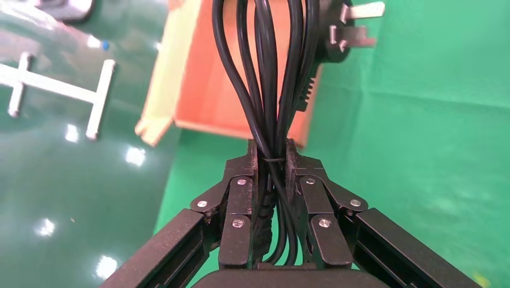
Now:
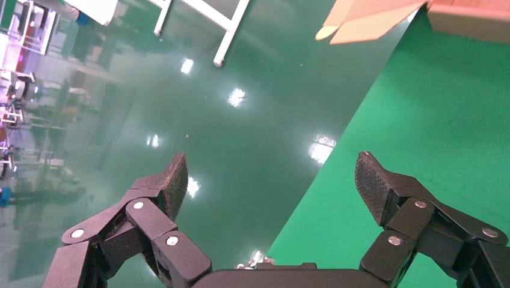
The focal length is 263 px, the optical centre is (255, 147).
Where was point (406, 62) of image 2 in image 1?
[187, 154]
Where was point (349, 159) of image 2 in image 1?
hidden
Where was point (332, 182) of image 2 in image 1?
hidden
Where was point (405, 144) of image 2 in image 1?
hidden
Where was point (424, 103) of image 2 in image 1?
[203, 185]
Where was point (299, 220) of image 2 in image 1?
out of view
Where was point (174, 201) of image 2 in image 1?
on the gripper
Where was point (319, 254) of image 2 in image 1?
out of view
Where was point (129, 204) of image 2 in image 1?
on the gripper
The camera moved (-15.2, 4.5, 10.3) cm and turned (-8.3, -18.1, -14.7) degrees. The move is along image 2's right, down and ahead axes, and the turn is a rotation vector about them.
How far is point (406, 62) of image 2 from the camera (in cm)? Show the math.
Match in image 1: (187, 154)
Lens distortion: small
With the camera's turn undone = (187, 154) rotated by (8.3, 18.1, 14.7) degrees = (276, 110)
Parallax in x = 276 − 406 = -130 px
Pixels from centre = 276 − 255 = 21 px
Depth = (focal length × move right − pixels from centre × move ahead) ÷ parallax = (263 × (-15.2) − 21 × 10.3) ÷ (-130) = (-3997.6 − 216.3) ÷ (-130) = -4213.9 ÷ (-130) = 32.4 cm
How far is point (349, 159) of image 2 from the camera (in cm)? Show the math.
Match in image 1: hidden, so can't triangulate
Estimated depth ≈ 35.0 cm
